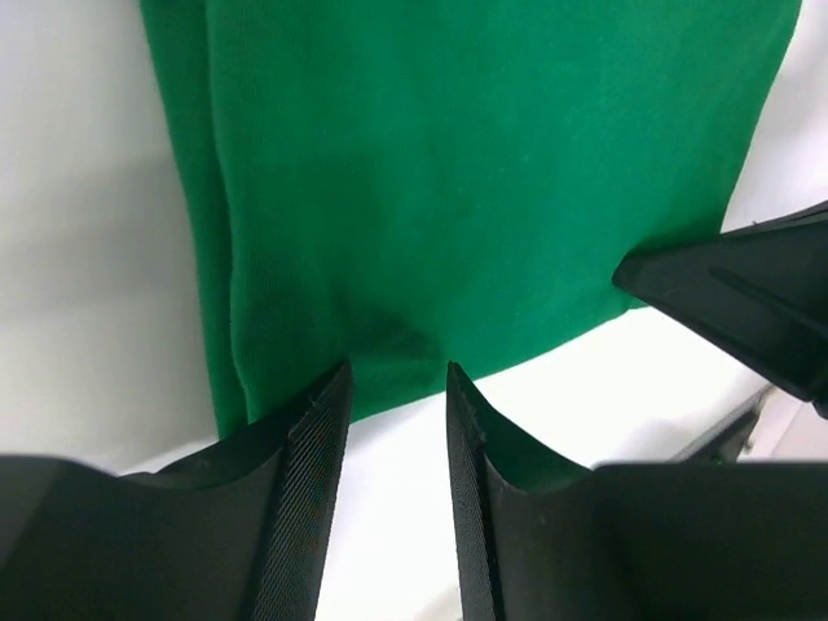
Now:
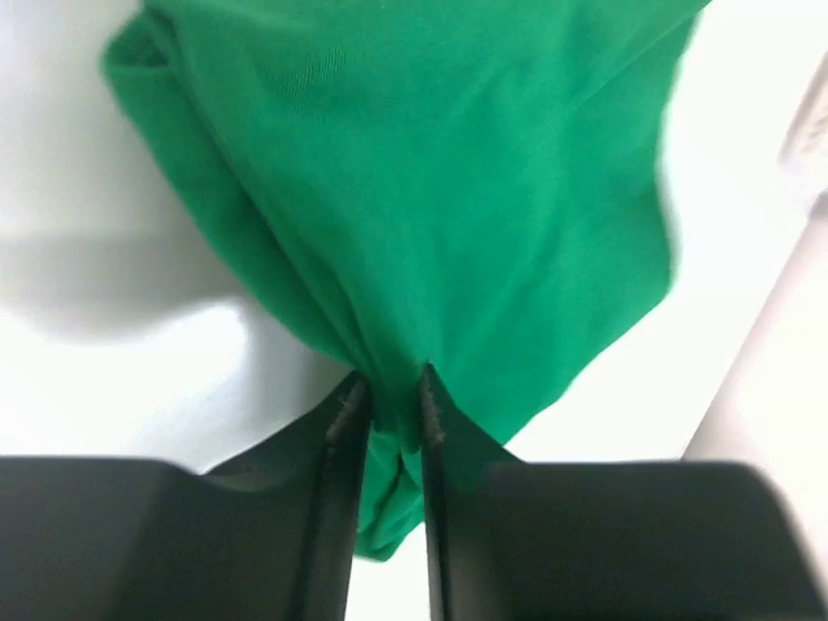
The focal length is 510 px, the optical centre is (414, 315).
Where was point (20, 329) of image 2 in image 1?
out of view
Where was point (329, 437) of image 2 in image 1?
on the gripper
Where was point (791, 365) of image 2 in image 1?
out of view
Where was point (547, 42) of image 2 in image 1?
out of view
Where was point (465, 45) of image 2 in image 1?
out of view
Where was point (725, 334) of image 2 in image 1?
out of view
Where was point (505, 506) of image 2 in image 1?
on the gripper
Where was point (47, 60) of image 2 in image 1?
out of view
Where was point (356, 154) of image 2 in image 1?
out of view
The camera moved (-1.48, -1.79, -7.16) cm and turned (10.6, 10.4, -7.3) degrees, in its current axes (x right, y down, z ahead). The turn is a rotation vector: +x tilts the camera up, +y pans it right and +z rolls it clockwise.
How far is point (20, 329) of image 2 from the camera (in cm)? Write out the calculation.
Same point in image 1: out of view, so can't triangulate
Depth ≈ 11.9 cm
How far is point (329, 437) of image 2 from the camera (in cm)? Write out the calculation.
Same point in image 1: it moves with the camera, so can't triangulate
Depth ≈ 9.0 cm
